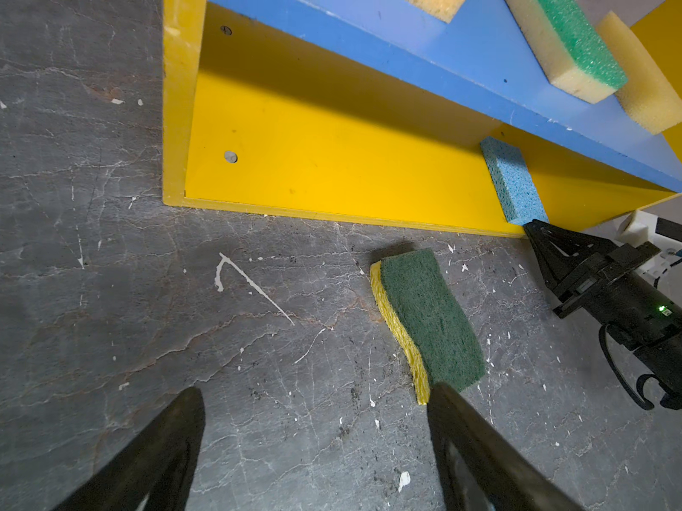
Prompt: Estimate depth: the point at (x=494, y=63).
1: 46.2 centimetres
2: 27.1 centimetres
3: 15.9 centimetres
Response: 3: 15.9 centimetres

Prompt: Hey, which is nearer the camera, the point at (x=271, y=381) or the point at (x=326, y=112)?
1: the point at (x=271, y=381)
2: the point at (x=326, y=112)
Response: 1: the point at (x=271, y=381)

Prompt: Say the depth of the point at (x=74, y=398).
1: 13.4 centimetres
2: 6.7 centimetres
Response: 1: 13.4 centimetres

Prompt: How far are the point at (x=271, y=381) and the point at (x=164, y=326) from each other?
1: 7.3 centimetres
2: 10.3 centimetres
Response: 1: 7.3 centimetres

